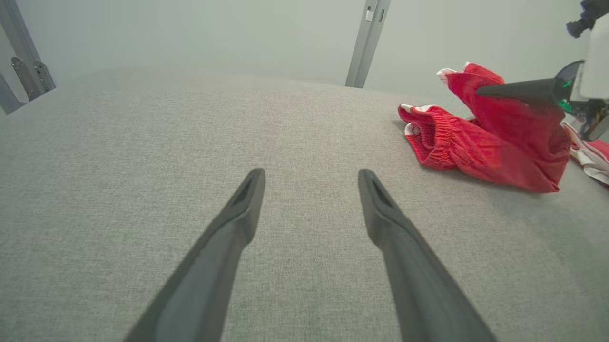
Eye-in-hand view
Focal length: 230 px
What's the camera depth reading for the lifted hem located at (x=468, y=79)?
about 10.2 in
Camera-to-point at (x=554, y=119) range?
about 8.7 in
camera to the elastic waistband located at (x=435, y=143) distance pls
about 10.5 in
